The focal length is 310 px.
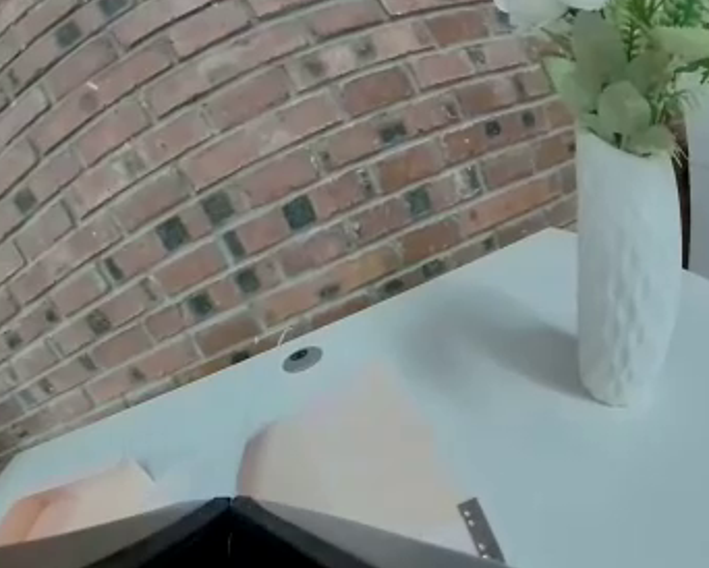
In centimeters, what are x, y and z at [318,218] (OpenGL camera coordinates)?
(-5.1, 9.7, -47.4)

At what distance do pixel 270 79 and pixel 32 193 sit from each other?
397mm

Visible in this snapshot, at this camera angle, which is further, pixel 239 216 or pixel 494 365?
pixel 239 216

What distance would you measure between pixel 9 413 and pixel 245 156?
71.5cm

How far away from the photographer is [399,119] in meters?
0.47

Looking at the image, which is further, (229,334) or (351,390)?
(229,334)

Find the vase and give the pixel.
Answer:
(625, 295)

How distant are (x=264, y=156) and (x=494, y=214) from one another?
1.272ft

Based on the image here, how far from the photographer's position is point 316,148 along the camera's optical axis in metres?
0.45

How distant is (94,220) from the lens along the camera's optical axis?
1.182ft

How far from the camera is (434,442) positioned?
0.836 feet

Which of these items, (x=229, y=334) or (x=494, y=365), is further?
(x=229, y=334)

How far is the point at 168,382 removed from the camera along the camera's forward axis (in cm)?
45.7

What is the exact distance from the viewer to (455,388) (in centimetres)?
30.9

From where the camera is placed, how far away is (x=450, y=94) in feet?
1.61

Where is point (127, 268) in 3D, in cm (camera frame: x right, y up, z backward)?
(-33.6, 3.8, -39.4)

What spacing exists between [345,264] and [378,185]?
12.8 cm

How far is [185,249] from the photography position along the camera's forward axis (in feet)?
1.38
